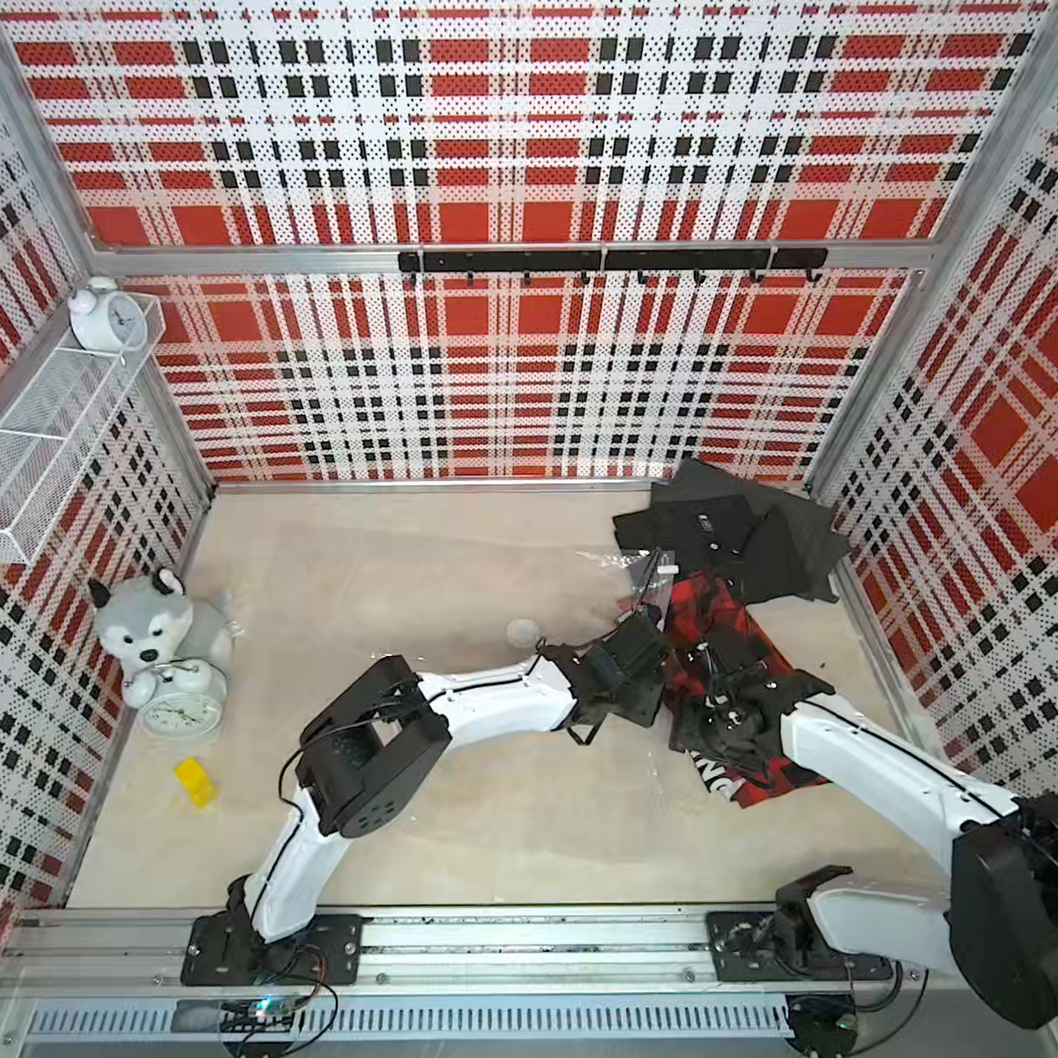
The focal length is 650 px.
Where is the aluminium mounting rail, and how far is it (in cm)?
(573, 946), 76.1 cm
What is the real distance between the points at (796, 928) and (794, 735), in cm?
22.7
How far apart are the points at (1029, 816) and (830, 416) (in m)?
0.861
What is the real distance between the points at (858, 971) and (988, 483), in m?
0.628
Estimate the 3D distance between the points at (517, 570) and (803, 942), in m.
0.643
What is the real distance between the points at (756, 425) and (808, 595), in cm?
33.2
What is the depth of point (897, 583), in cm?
104.8
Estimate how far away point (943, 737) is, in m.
0.953
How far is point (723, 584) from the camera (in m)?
1.046
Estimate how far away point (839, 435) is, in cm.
115.7
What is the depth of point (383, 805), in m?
0.510
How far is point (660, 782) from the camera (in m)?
0.815
